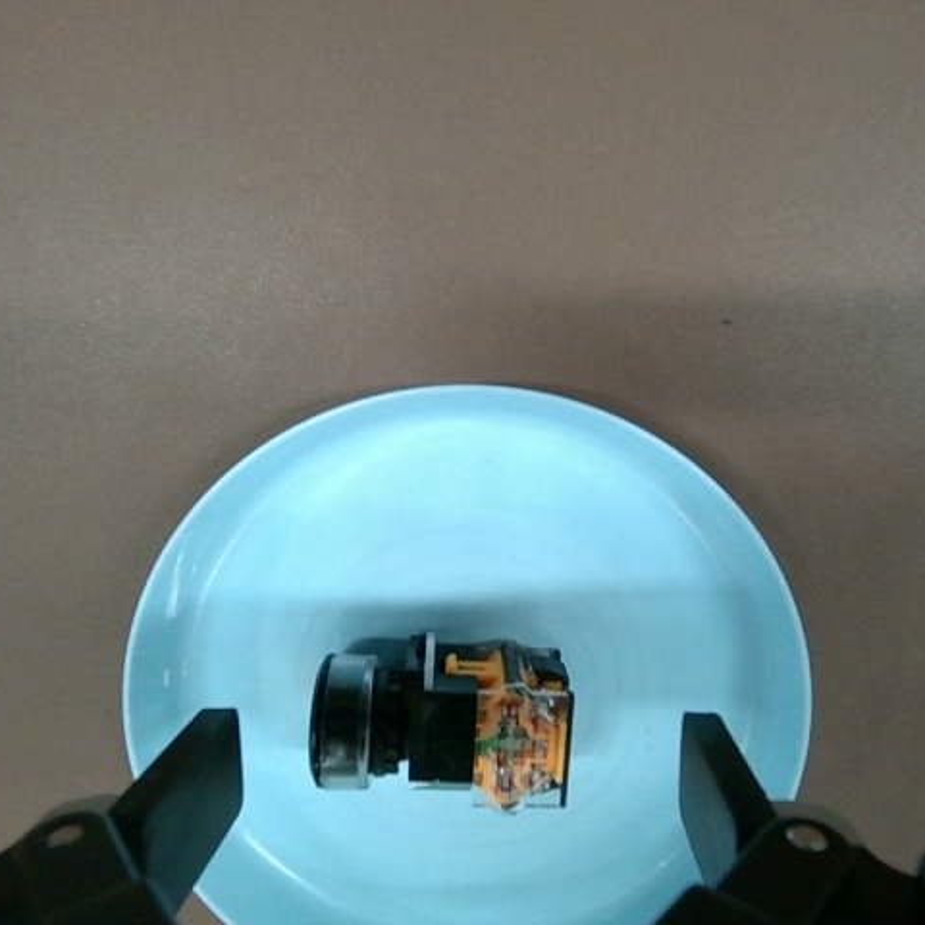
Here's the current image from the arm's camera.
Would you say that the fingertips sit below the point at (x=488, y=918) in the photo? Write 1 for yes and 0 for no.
0

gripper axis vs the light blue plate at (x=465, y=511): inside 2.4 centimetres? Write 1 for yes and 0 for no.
0

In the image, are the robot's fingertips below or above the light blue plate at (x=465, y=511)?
below

